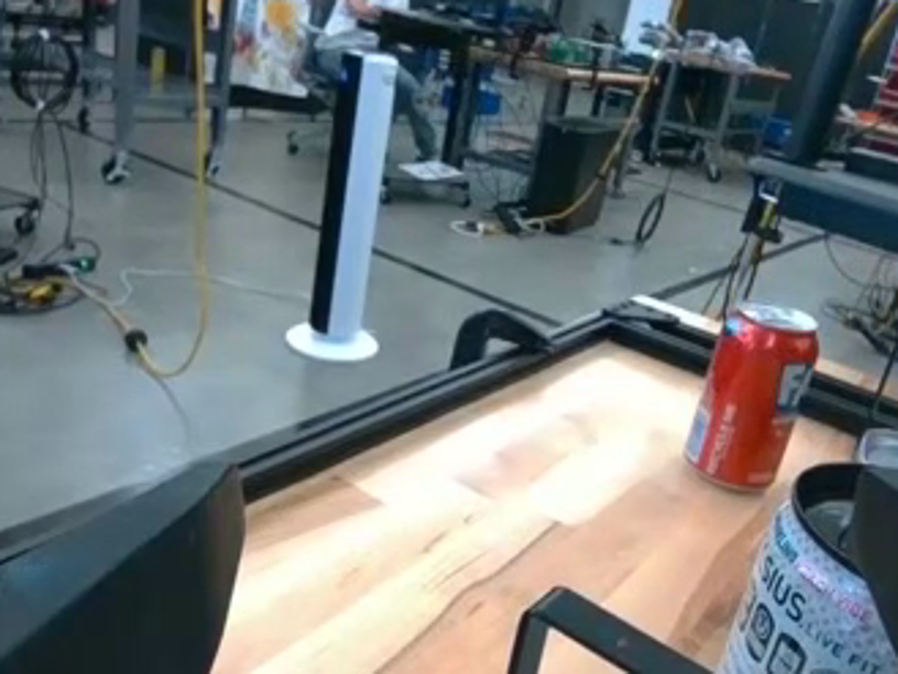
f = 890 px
**Tell me the width of the can at (765,353) in the real world.**
6.3cm

**Estimate the physical length of the can at (765,353) from the picture.**
12.7cm

